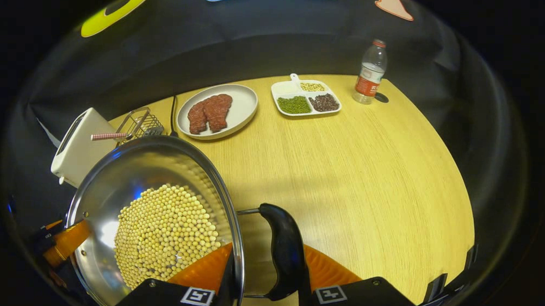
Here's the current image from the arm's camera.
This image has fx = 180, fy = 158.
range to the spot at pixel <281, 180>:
30.3 cm
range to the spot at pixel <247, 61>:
46.0 cm
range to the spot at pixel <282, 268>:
8.9 cm
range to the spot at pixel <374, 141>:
34.6 cm
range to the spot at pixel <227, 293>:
6.2 cm
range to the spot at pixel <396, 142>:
34.0 cm
